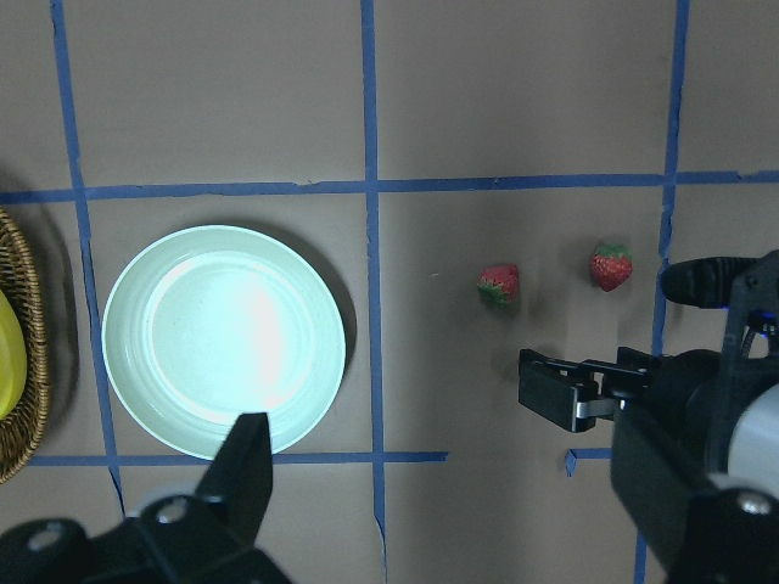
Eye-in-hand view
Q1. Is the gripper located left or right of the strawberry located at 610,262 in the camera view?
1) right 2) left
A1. 2

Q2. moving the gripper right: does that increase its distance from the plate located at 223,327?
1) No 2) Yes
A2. 2

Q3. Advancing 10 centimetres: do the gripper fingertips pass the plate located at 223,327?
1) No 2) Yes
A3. 1

